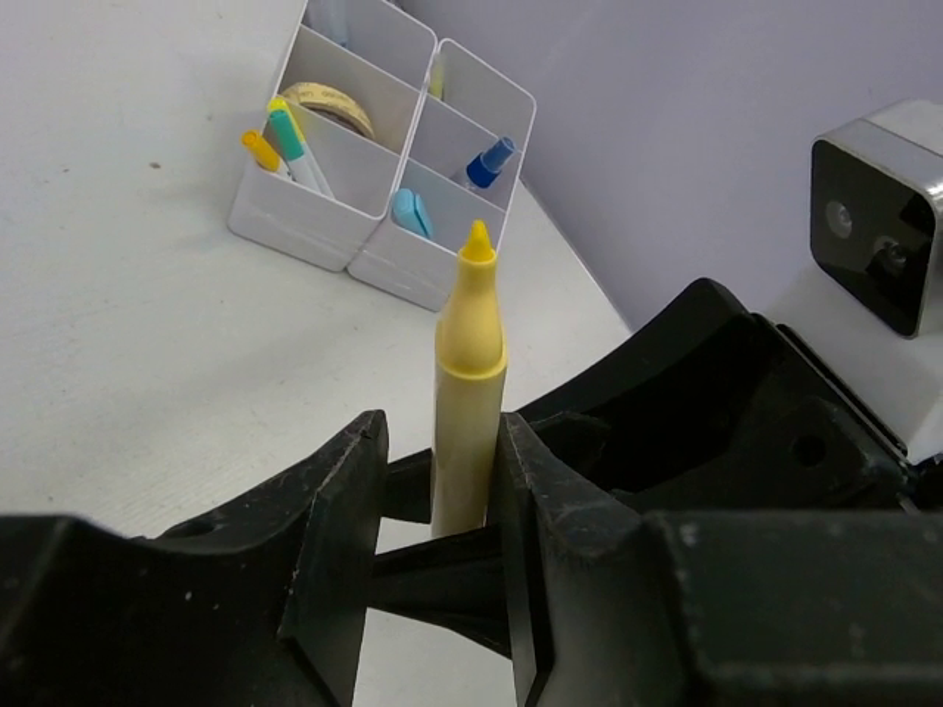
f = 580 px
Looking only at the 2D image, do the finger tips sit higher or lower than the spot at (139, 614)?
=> The finger tips are higher in the 2D image.
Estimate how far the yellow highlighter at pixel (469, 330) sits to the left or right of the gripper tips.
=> Probably 0.7 centimetres to the right.
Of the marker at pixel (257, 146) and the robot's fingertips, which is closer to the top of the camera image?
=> The marker at pixel (257, 146) is nearer the top of the camera image than the robot's fingertips.
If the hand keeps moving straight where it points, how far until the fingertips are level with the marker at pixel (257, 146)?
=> 23.7 centimetres or so.
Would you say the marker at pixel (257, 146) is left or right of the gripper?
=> The marker at pixel (257, 146)? left.
